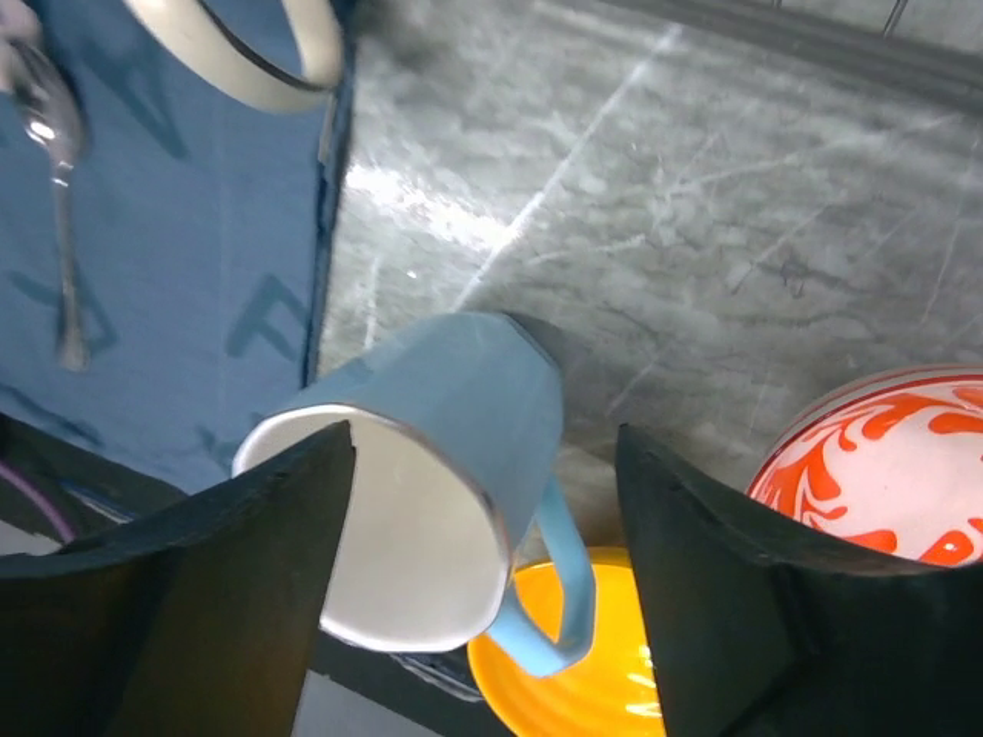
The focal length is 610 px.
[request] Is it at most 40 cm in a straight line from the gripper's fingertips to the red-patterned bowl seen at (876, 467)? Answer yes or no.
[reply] yes
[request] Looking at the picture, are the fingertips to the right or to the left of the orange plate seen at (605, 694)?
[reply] left
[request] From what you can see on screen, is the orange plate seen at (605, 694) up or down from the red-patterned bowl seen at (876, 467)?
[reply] down
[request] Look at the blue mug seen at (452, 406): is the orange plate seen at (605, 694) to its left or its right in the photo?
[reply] right
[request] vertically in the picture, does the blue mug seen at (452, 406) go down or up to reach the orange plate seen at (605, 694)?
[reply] down
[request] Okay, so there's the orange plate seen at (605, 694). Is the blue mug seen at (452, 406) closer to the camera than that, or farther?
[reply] closer
